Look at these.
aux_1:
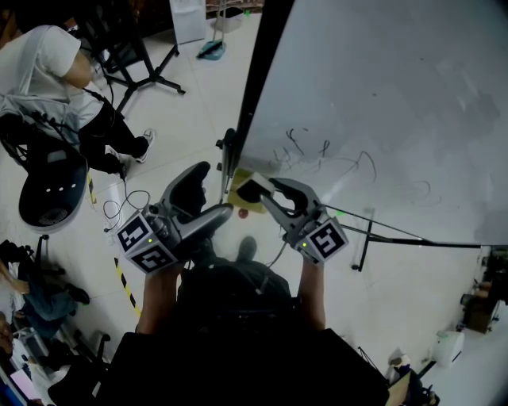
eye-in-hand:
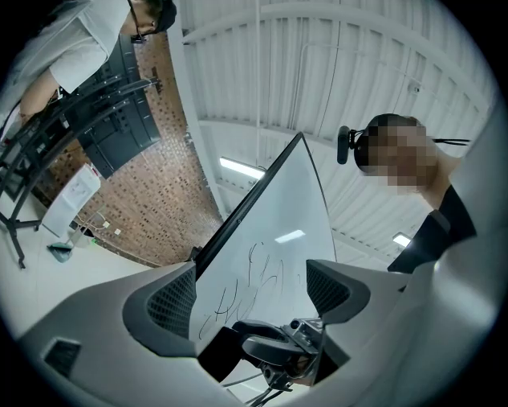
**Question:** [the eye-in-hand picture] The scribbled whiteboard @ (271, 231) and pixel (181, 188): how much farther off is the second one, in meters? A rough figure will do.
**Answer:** I'd say 2.0 m.

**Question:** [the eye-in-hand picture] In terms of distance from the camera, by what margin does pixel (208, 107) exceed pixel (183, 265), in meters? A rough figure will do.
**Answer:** I'd say 1.8 m.

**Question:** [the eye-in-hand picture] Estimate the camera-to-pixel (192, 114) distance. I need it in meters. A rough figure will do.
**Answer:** I'd say 1.8 m.

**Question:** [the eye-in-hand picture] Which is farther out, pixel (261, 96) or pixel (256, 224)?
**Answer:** Pixel (261, 96) sits farther back.

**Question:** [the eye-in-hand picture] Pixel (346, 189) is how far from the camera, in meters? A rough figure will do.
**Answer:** Pixel (346, 189) sits about 1.7 m away.

